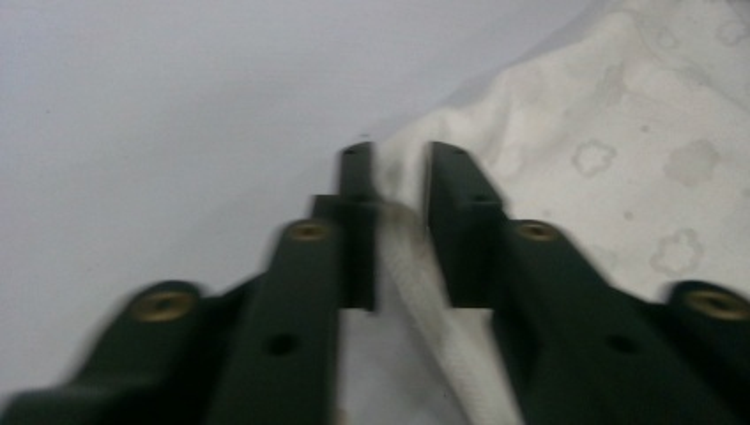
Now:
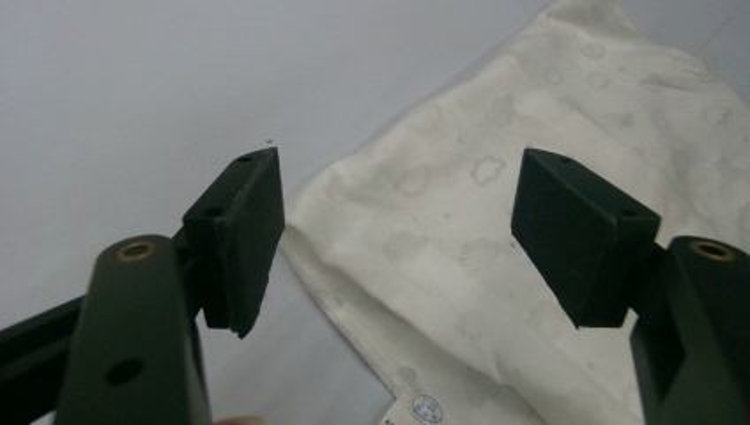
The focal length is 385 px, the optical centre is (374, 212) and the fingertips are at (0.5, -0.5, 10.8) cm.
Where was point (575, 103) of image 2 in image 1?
[705, 76]
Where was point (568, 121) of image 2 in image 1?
[697, 98]
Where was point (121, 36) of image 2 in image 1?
out of view
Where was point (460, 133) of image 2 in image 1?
[567, 106]
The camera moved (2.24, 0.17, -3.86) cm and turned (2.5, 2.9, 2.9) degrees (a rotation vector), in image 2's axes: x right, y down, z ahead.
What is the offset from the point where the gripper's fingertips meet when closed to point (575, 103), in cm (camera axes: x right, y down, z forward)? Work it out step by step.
Match in image 1: (705, 76)
Lens distortion: small
Corrected for the turn = (705, 76) rotated by (-2.5, -2.9, -2.9) degrees = (662, 84)
Disparity in x = 662 - 575 = 87 px
Pixels from centre = 662 - 374 = 288 px
Depth = (focal length * move right - pixels from centre * move ahead) / disparity = (385 * 2.24 - 288 * (-3.86)) / 87 = (862.4 - (-1111.68)) / 87 = 1974.08 / 87 = 22.7 cm
Right of the camera = (x - centre x) * depth / focal length = (575 - 374) * 22.7 / 385 = 11.9 cm
Down from the camera = (y - centre y) * depth / focal length = (103 - 212) * 22.7 / 385 = -6.4 cm
Offset = (right, down, depth) - fingertips = (11.9, -6.4, 22.7) - (0.5, -0.5, 10.8) = (11.4, -5.9, 11.9) cm
Between the fingers? no
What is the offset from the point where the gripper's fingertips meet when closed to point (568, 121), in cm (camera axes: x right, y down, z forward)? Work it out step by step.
Match in image 1: (697, 98)
Lens distortion: small
Corrected for the turn = (697, 98) rotated by (-2.5, -2.9, -2.9) degrees = (656, 105)
Disparity in x = 656 - 568 = 88 px
Pixels from centre = 656 - 374 = 282 px
Depth = (focal length * move right - pixels from centre * move ahead) / disparity = (385 * 2.24 - 282 * (-3.86)) / 88 = (862.4 - (-1088.52)) / 88 = 1950.92 / 88 = 22.2 cm
Right of the camera = (x - centre x) * depth / focal length = (568 - 374) * 22.2 / 385 = 11.2 cm
Down from the camera = (y - centre y) * depth / focal length = (121 - 212) * 22.2 / 385 = -5.2 cm
Offset = (right, down, depth) - fingertips = (11.2, -5.2, 22.2) - (0.5, -0.5, 10.8) = (10.7, -4.7, 11.4) cm
Between the fingers? no
